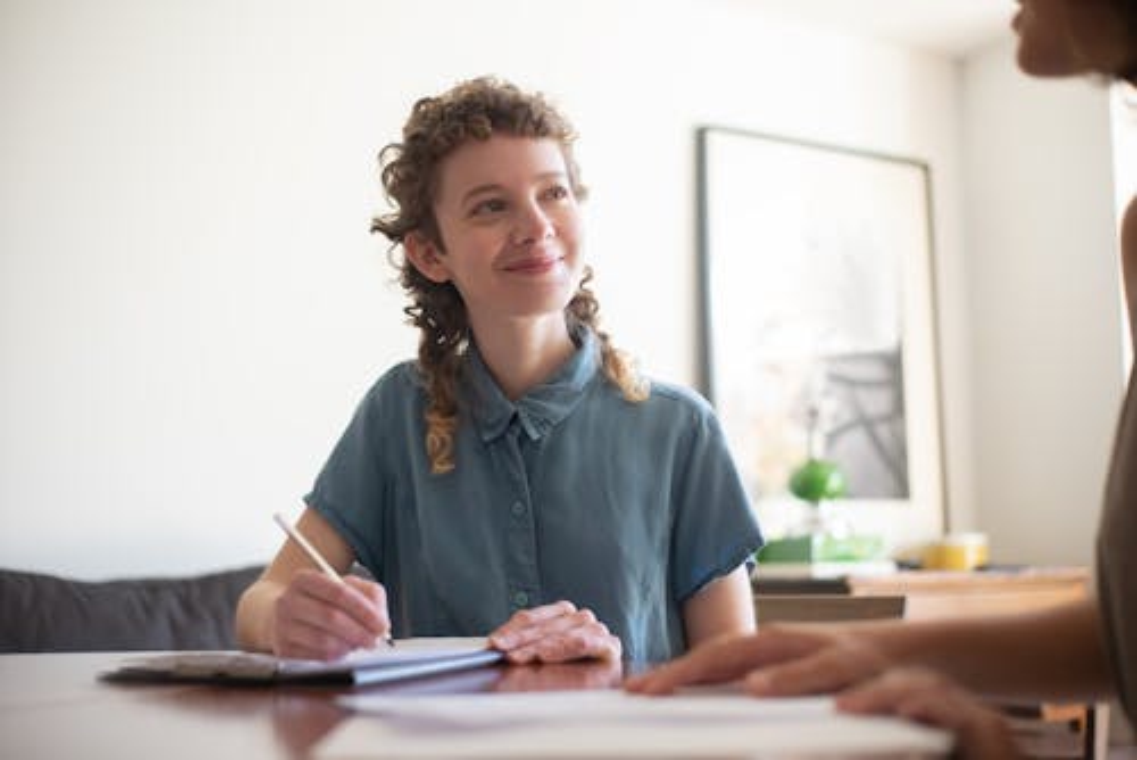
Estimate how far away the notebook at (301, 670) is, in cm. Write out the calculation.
Endpoints: (102, 673), (499, 663)
True size ≈ 28.4 cm
Size in the image = √((499 − 102)² + (673 − 663)²) = 397 px
Focal length ≈ 1200 px
Distance from the camera = focal length × true size / size in the image = 1200 × 28.4 / 397 = 85.8 cm
